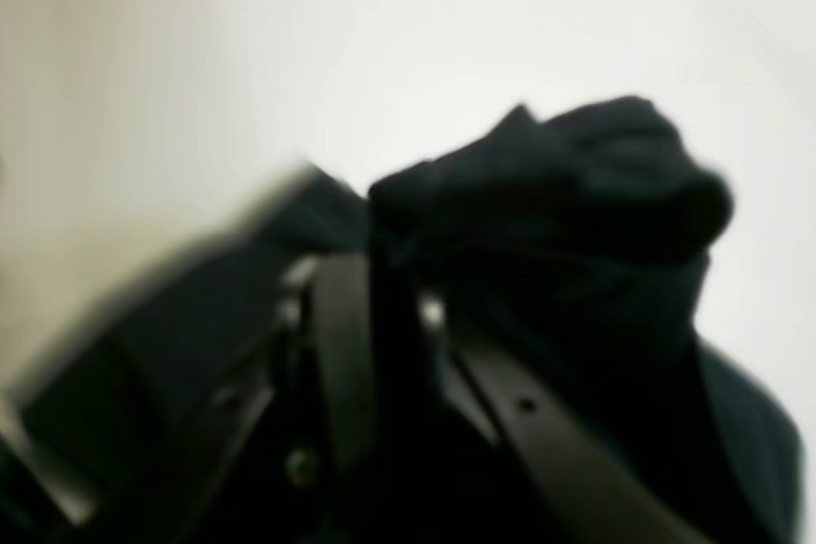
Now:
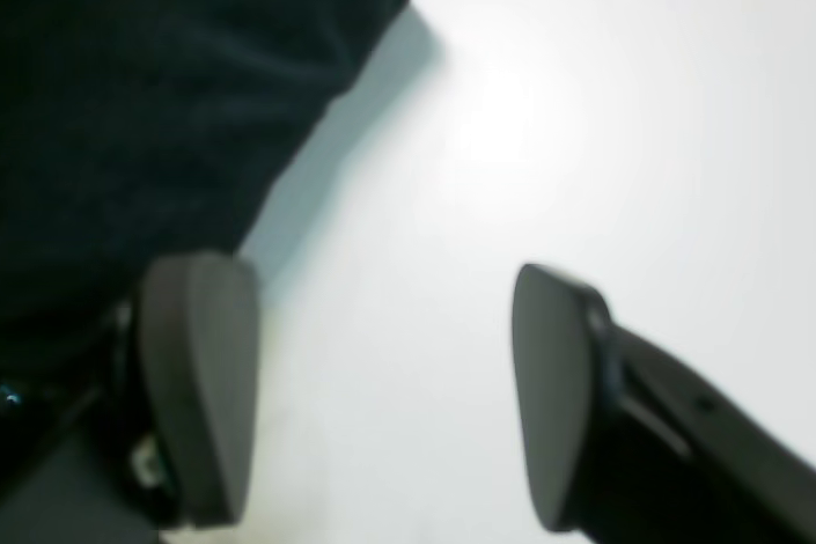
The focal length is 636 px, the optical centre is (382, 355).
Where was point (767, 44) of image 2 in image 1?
[808, 373]
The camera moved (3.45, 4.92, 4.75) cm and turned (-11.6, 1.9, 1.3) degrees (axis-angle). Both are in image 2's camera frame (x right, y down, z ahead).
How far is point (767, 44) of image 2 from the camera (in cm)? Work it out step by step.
Same point in image 1: (808, 373)
Lens distortion: small
With the camera's turn undone = (808, 373) rotated by (11.6, -1.9, -1.3) degrees = (783, 235)
Disparity in y = 235 - 44 = 191 px
Pixels from centre = 235 - 355 = -120 px
Depth = (focal length · move down - pixels from centre · move ahead) / disparity = (636 · 4.92 - (-120) · 4.75) / 191 = (3129.12 - (-570)) / 191 = 3699.12 / 191 = 19.4 cm
